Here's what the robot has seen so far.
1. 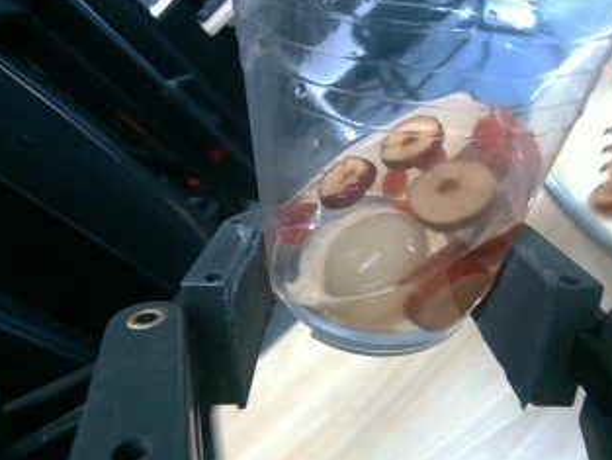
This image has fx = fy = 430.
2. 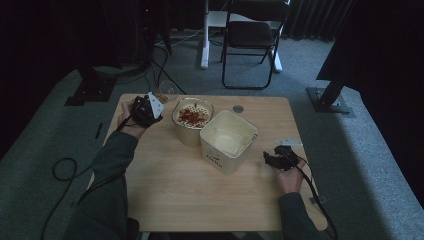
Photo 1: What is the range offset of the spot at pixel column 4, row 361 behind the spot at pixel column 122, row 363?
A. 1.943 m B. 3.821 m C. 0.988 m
C. 0.988 m
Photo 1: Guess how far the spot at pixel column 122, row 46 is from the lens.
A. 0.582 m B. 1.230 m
B. 1.230 m
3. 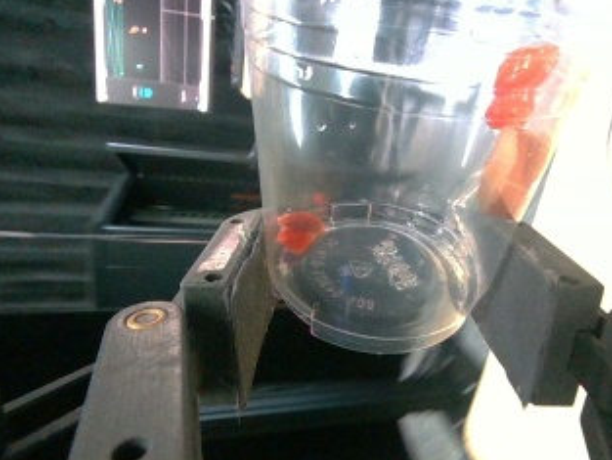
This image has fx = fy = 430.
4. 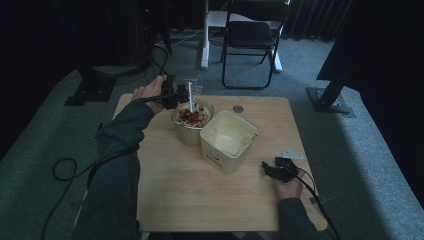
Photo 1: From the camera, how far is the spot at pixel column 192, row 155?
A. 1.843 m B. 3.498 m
A. 1.843 m
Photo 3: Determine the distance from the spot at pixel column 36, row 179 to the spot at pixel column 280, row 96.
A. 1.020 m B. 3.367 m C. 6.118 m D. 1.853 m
D. 1.853 m
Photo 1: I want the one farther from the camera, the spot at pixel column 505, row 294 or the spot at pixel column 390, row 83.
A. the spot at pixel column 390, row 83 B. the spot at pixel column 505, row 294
B. the spot at pixel column 505, row 294
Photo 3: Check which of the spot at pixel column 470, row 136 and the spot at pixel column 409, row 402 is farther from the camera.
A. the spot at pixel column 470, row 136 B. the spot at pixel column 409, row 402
B. the spot at pixel column 409, row 402
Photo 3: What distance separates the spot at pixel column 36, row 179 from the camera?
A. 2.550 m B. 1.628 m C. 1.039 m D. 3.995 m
B. 1.628 m
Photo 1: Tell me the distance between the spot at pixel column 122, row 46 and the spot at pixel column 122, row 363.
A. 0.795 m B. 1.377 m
B. 1.377 m
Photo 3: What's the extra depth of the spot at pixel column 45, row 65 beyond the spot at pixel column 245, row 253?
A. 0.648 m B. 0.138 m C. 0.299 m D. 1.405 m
D. 1.405 m
